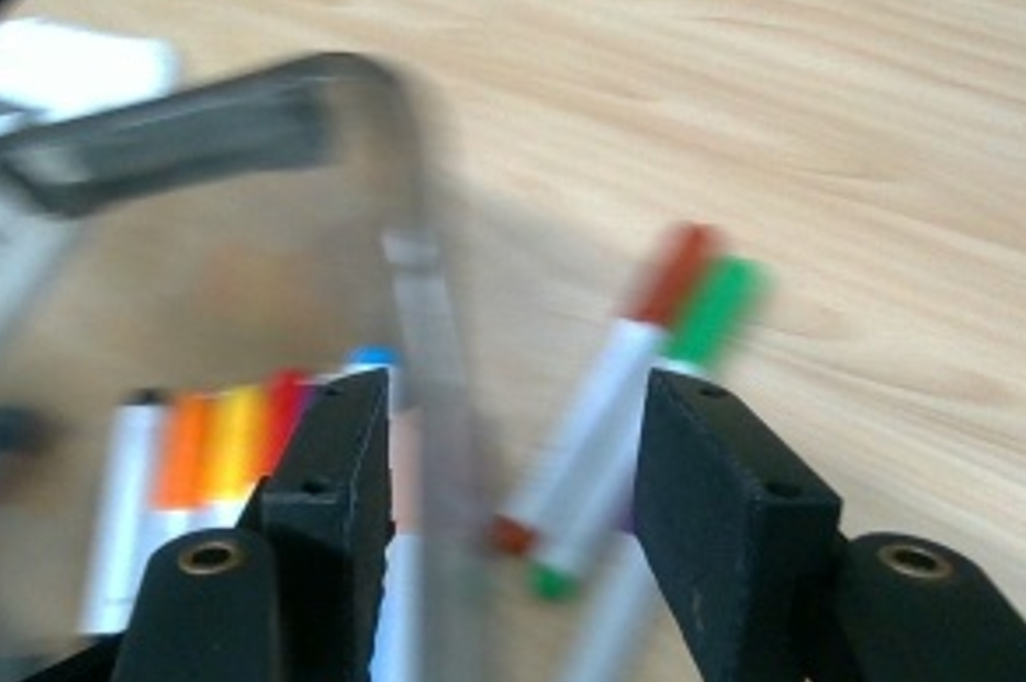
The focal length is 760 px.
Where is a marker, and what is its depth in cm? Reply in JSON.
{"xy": [530, 515], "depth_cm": 24.6}
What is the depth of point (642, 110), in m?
0.316
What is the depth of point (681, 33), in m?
0.328
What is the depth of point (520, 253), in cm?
30.4
